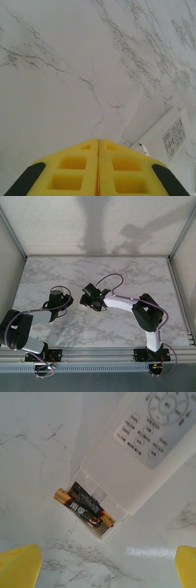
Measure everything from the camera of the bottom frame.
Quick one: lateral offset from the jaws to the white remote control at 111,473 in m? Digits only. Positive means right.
0.002
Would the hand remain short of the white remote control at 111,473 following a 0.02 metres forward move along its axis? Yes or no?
yes
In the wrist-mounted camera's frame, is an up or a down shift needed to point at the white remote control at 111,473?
up
